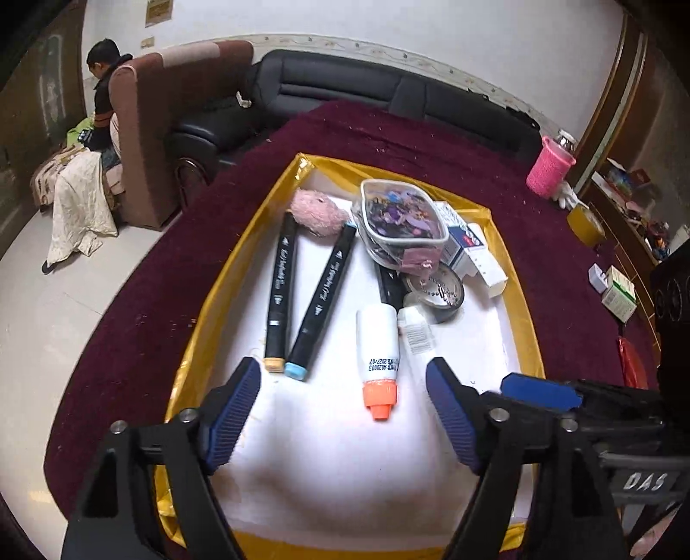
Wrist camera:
Prompt: Suppose the image is cut in two down the middle and only the right piece is saved. Is the part of the white-and-blue carton at pixel (472, 250) in the saved piece?
Response: yes

Prompt: Which way, left or right, should the robot turn its wrist to bring the white-and-blue carton at pixel (472, 250) to the middle of the picture?
Response: right

